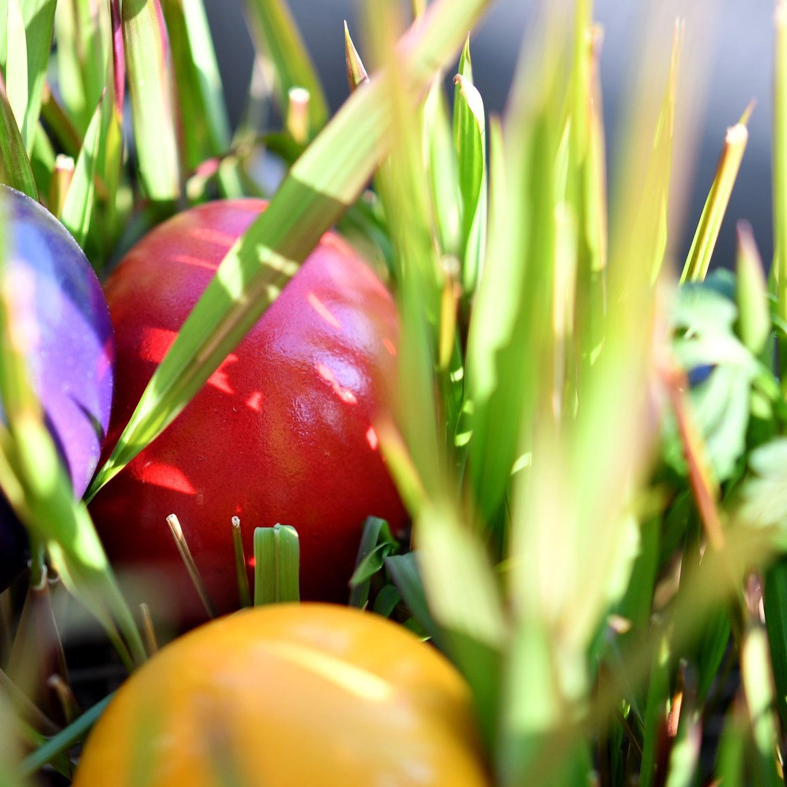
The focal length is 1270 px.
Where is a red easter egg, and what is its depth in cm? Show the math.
Position in the image: (250, 415)
Edge pixels: (234, 608), (259, 200)
Span in the image = √((259 − 234)² + (608 − 200)²) = 409 px
True span ≈ 6.1 cm
Depth = focal length × true span ÷ span in the image = 1270 × 6.1 ÷ 409 = 18.9 cm
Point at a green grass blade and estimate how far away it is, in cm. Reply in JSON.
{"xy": [24, 411], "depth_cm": 12.1}
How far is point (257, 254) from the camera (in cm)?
15.3
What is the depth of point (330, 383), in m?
0.19
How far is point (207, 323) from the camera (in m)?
0.16
